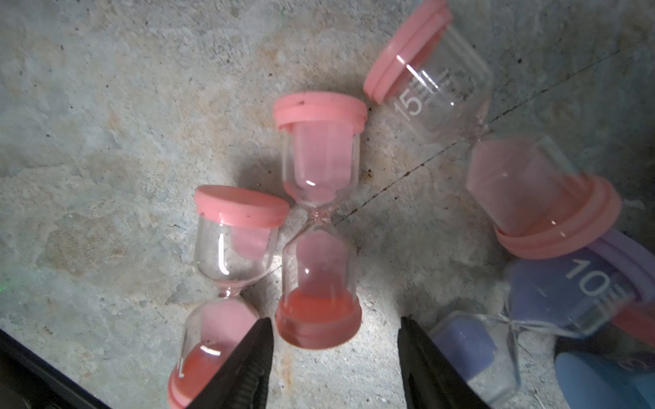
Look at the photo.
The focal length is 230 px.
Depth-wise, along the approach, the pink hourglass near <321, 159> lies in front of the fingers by 3.2 centimetres.
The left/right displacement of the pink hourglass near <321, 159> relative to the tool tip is 0.6 centimetres to the left.
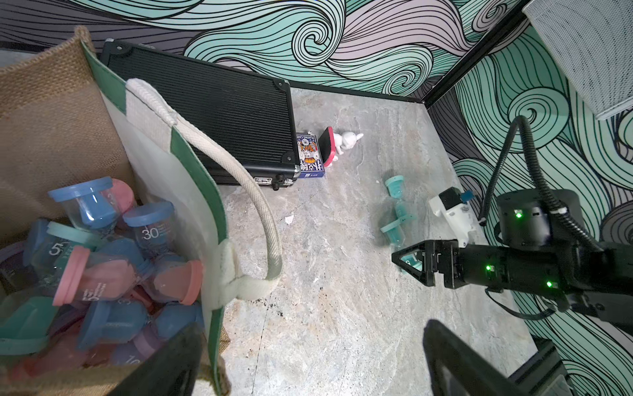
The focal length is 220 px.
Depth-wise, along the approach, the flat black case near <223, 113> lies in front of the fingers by 33.1 centimetres.
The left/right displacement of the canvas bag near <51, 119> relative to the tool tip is 19.1 centimetres to the left.
